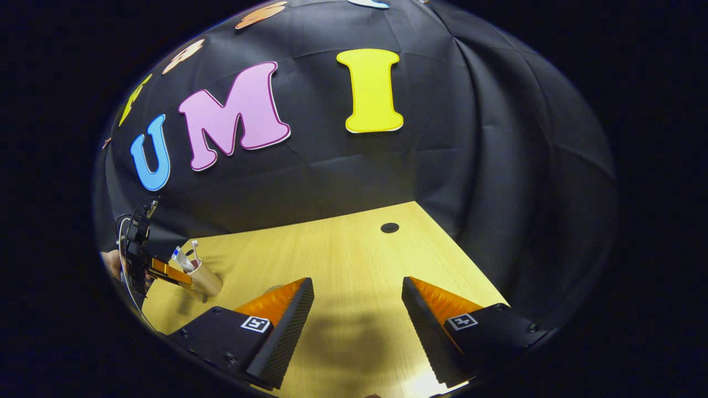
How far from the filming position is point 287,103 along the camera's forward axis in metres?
0.383

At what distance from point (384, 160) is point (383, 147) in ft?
0.156

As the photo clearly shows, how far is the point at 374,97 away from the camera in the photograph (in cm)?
40.7

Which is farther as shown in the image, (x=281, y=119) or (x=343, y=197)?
(x=343, y=197)

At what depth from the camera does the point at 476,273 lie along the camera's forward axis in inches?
11.03

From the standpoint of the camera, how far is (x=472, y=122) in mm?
436

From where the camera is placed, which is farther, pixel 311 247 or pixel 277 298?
pixel 311 247

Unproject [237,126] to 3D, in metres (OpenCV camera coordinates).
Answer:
(-0.330, -0.250, 0.377)

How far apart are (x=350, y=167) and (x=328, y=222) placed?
228 mm

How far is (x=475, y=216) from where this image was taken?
53.1 centimetres

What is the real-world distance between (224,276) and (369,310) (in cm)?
42.2

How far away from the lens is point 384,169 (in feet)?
1.814

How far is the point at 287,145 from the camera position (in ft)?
1.485

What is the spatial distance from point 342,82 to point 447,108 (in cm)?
33.3

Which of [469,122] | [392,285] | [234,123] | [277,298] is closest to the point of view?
[277,298]

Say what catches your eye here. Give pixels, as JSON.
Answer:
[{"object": "cup", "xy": [206, 279]}]

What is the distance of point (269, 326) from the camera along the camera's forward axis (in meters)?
0.064

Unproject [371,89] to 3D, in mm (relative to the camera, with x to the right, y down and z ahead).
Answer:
(48, -356, 393)
